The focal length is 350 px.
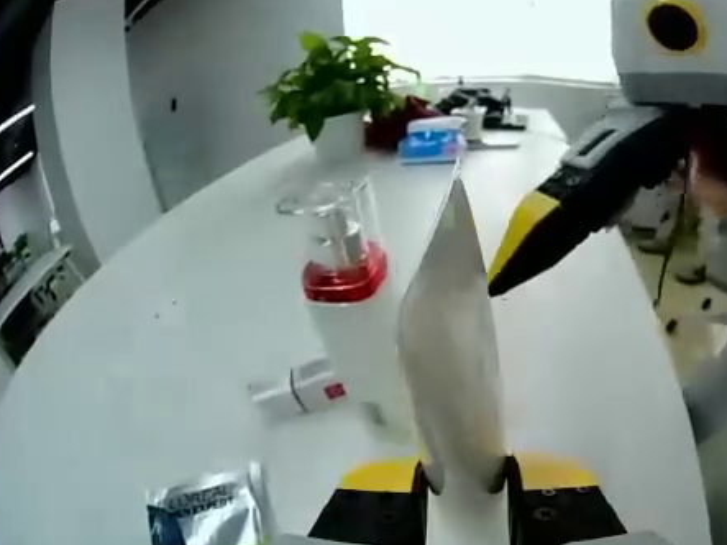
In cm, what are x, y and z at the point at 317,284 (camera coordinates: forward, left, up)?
(15.9, 2.1, -0.5)

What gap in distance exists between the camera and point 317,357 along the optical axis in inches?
11.97

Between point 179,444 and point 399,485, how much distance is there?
0.259 meters

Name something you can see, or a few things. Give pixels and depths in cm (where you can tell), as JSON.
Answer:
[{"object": "white bench", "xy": [143, 365]}, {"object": "potted plant", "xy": [332, 89], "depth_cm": 72.6}, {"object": "white pump bottle", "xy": [343, 291], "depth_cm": 15.5}, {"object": "green sachet", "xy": [205, 532], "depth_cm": 17.6}, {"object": "small white stick", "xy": [294, 389], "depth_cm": 24.2}, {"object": "white squeeze tube", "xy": [452, 340]}]

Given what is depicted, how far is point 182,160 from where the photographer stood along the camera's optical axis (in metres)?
2.703

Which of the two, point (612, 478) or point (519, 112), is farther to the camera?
point (519, 112)

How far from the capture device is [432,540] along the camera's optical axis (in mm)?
152

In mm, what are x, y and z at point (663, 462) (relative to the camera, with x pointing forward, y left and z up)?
(135, -187, -122)

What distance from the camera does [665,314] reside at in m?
1.046

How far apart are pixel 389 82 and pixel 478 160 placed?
33.8 centimetres

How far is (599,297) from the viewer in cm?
28.0

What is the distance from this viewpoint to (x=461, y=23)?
5.229 feet

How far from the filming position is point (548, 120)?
109.5 cm

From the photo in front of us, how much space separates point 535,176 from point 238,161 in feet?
8.283

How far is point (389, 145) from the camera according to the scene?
919 millimetres

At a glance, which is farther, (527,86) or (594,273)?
(527,86)

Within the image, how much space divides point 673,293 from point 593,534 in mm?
1733
